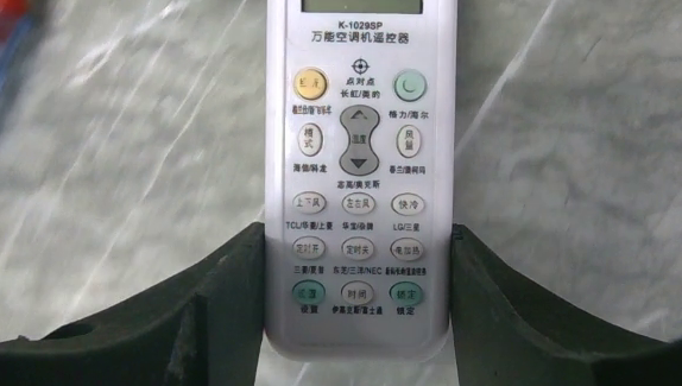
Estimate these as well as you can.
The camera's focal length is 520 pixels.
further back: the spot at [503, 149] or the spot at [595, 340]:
spot at [503, 149]
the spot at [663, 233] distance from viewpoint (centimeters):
15.5
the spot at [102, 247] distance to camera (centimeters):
17.2
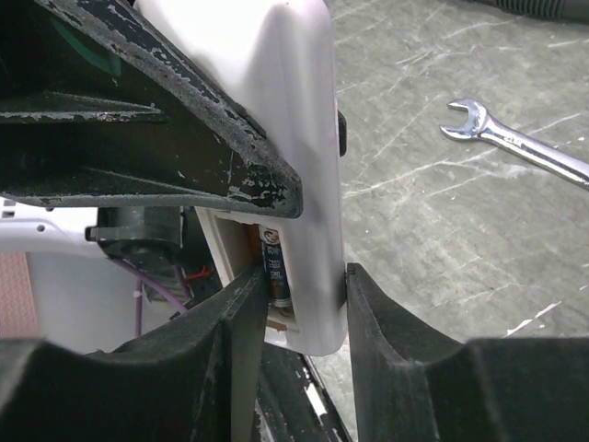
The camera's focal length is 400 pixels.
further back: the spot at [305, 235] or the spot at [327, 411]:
spot at [327, 411]
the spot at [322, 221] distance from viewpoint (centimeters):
11.3
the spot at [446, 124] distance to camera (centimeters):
39.0
